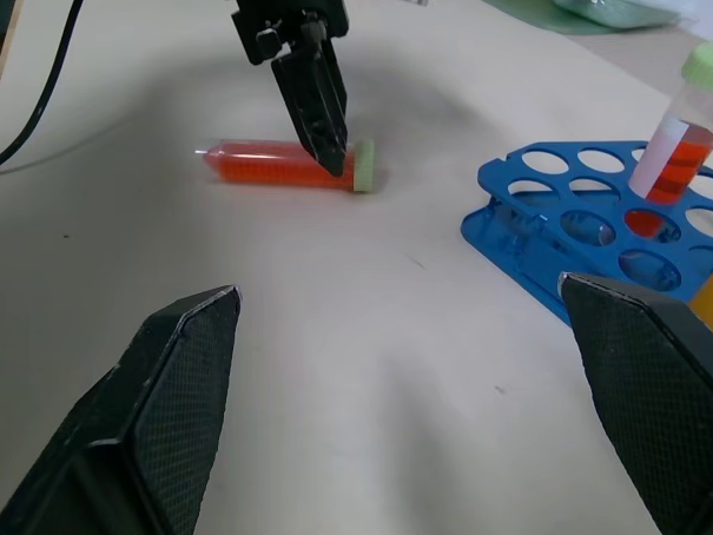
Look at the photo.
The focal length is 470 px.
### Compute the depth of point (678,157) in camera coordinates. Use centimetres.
23.8

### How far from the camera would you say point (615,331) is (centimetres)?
8.0

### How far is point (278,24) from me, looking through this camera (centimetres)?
24.7

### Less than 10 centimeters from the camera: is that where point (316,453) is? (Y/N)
N

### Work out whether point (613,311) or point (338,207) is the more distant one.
point (338,207)

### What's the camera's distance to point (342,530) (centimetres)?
16.5

